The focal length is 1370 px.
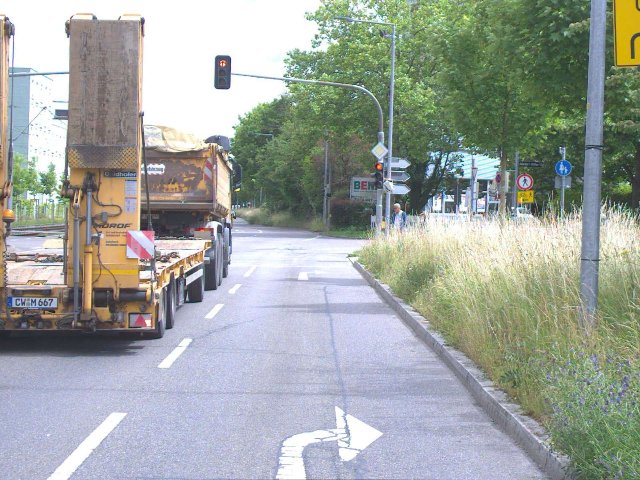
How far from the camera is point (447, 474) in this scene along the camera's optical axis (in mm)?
8084

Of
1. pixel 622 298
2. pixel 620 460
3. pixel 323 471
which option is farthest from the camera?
pixel 622 298

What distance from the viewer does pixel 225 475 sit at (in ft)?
26.4

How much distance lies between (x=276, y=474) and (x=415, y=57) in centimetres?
6995

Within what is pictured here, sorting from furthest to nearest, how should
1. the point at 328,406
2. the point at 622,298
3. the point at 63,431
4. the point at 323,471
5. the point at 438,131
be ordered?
the point at 438,131 > the point at 622,298 > the point at 328,406 > the point at 63,431 > the point at 323,471

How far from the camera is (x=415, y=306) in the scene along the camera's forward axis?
19769 millimetres

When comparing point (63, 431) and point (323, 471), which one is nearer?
point (323, 471)

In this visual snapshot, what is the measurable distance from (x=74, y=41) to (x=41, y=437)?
5747mm

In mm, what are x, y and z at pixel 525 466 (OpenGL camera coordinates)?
(1231, -1352, -8228)

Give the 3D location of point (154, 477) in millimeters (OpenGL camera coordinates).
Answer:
(-958, -1366, -7937)

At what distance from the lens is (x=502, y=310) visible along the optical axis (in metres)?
13.2

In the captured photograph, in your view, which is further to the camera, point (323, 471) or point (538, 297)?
point (538, 297)

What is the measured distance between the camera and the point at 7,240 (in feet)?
45.7

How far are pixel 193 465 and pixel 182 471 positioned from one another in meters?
0.14

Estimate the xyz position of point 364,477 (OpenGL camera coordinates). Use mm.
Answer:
(266, -1411, -8192)

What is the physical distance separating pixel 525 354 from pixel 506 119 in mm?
19703

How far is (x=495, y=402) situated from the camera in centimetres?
1042

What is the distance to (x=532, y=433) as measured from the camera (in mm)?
8824

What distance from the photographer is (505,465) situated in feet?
27.2

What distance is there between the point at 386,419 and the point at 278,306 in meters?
11.5

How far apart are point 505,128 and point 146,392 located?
63.2ft

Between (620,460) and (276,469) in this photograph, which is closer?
(620,460)

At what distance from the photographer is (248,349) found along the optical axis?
15.2 meters
